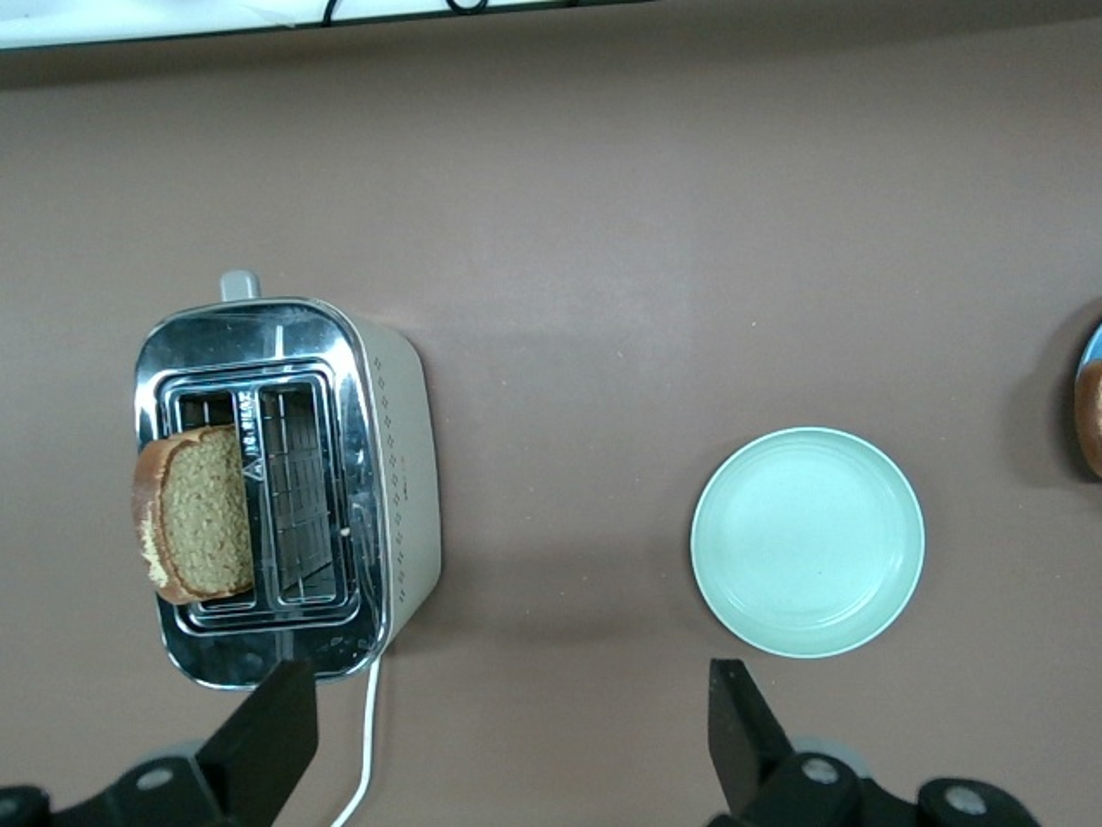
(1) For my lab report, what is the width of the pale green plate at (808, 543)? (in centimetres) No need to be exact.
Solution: 20 cm
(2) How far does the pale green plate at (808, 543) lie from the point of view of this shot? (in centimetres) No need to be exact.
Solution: 58 cm
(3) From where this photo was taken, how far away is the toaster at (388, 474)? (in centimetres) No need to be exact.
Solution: 44 cm
